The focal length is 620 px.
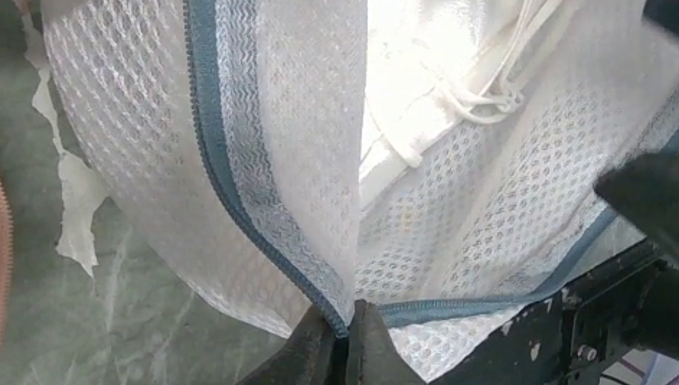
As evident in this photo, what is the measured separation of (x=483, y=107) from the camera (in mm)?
213

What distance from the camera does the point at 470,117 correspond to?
0.692 feet

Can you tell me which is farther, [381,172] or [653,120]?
[381,172]

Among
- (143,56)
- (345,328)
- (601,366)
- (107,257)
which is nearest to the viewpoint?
(345,328)

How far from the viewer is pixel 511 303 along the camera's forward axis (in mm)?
167

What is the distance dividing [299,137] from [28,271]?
0.359 ft

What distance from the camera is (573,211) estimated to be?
17.7cm

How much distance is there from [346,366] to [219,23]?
68 millimetres

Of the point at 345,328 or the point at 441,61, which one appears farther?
the point at 441,61

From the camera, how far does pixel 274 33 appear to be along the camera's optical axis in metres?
0.125

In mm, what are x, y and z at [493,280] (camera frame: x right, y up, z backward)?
(43, -25, -171)

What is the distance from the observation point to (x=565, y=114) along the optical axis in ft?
0.615

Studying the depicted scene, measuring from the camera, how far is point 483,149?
20.4 cm

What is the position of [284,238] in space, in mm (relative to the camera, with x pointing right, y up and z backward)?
(-11, -9, -124)

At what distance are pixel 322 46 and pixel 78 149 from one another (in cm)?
9.7

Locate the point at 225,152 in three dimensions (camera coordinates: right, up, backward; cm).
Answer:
(-2.1, 0.7, -12.1)

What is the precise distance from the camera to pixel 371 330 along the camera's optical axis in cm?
11.6

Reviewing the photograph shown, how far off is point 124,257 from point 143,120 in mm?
77

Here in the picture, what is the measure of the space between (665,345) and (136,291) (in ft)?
1.217

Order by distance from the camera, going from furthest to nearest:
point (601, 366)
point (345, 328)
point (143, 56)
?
point (601, 366) > point (143, 56) > point (345, 328)

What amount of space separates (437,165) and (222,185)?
0.349 feet

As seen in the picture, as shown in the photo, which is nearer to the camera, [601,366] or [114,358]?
[114,358]

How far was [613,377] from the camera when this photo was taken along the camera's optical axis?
46.4 cm
